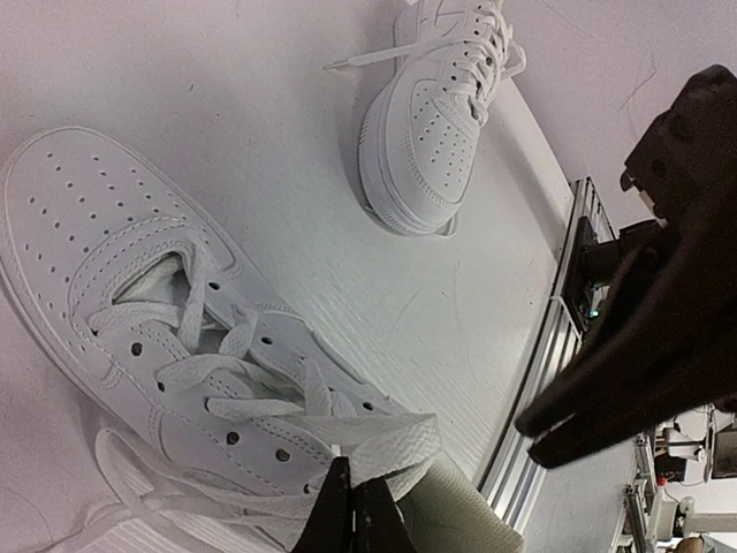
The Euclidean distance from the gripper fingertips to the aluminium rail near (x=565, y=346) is 43 cm.
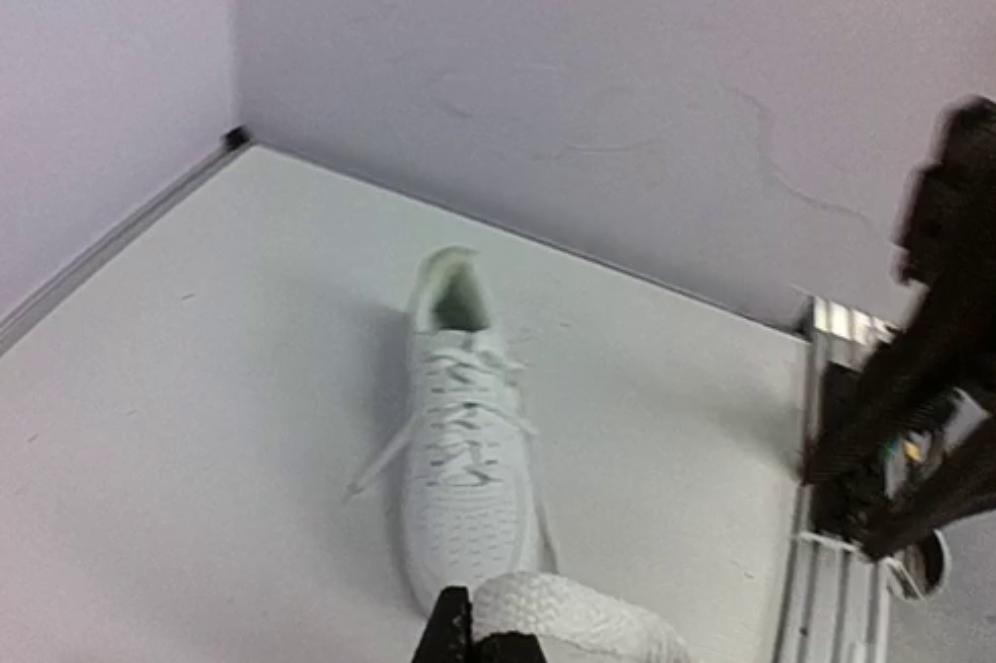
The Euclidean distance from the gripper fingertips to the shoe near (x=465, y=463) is 36 cm.
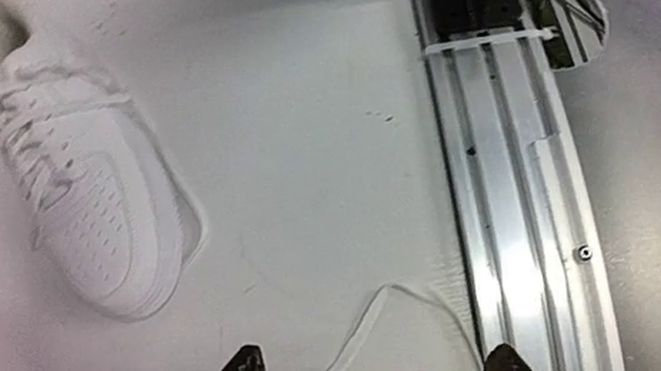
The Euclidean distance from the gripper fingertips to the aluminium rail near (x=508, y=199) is 24 cm.
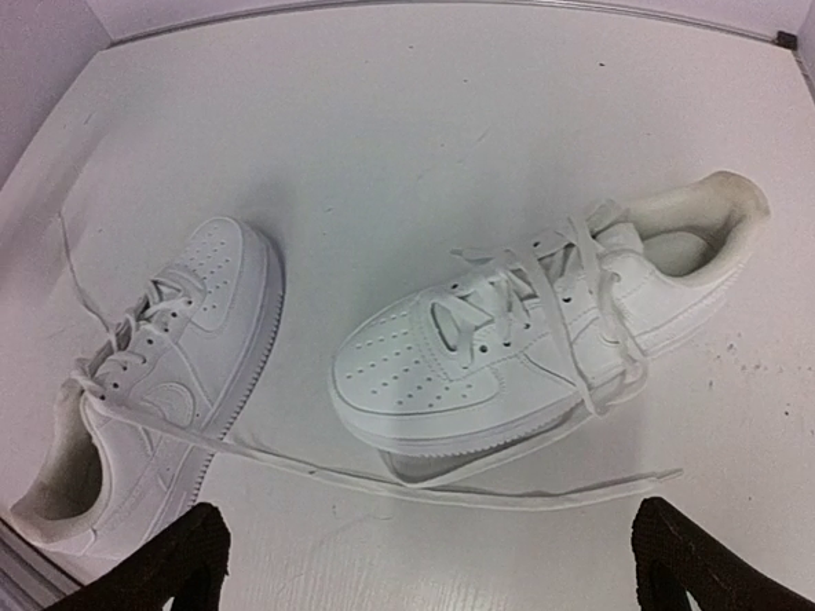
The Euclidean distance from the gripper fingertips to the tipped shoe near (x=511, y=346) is 16 cm.
